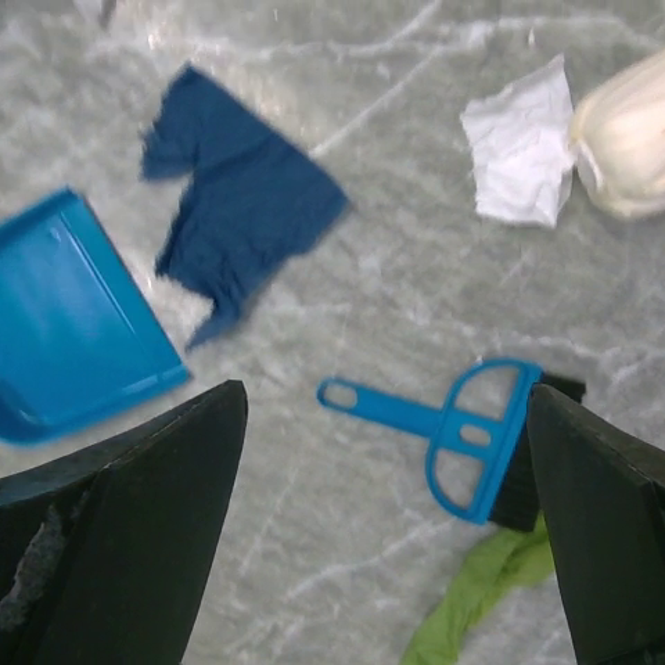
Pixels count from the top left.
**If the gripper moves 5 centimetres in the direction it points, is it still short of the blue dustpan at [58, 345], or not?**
Yes.

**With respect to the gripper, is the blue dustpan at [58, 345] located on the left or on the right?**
left

